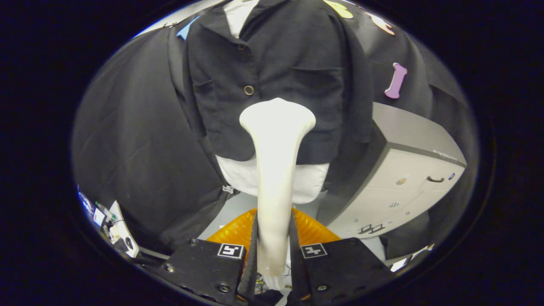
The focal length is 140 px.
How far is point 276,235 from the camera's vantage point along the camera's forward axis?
10.1 cm

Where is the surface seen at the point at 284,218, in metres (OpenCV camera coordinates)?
(0.008, 0.064, 0.109)

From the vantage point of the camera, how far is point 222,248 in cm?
5.9

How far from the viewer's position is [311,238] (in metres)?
0.083

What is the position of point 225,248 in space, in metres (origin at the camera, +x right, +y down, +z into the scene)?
(-0.031, 0.066, 0.060)

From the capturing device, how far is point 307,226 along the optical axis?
101mm

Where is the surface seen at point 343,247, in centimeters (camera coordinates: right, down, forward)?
(4.2, 6.6, 5.8)

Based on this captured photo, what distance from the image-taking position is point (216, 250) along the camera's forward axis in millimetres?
56

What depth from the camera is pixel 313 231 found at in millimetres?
92

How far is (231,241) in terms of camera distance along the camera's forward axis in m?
0.076

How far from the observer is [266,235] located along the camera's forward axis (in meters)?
0.101

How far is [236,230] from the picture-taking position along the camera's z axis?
0.092 m
